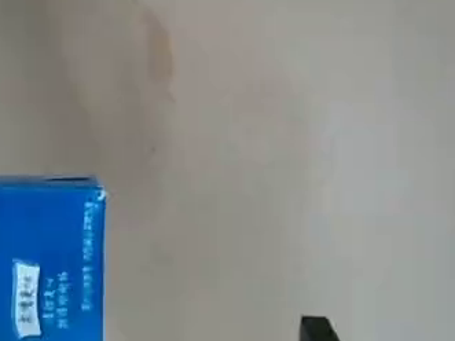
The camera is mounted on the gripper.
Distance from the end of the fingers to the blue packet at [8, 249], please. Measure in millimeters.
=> About 51 mm.
